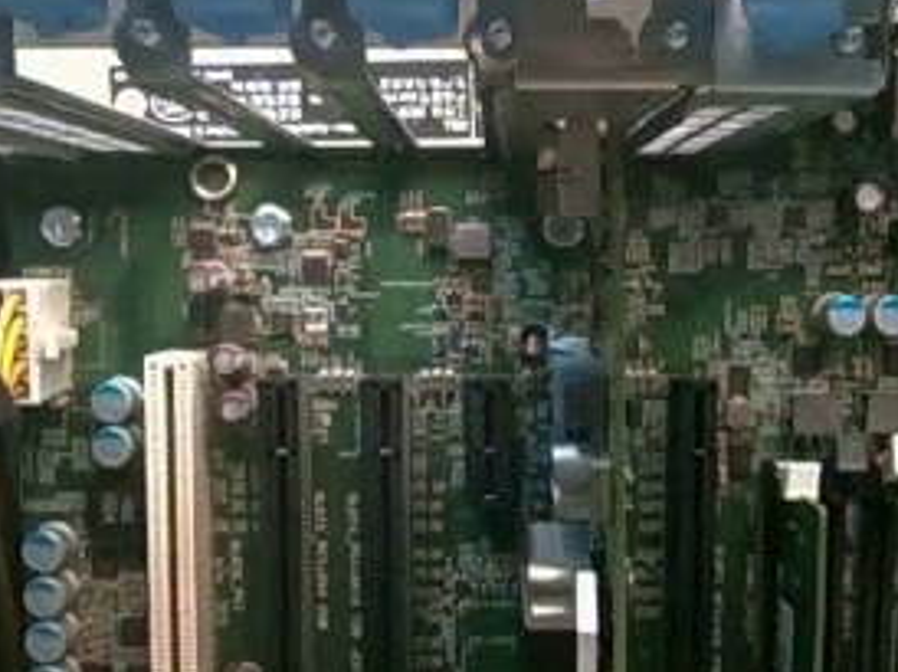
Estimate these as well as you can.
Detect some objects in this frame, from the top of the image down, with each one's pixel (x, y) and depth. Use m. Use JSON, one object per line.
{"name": "blue capacitor", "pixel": [843, 316], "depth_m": 0.254}
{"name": "blue capacitor", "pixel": [116, 401], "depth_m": 0.252}
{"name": "blue capacitor", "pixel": [113, 447], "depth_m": 0.253}
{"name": "blue capacitor", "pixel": [47, 549], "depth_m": 0.254}
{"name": "blue capacitor", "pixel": [47, 594], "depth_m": 0.254}
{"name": "blue capacitor", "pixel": [47, 640], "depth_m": 0.255}

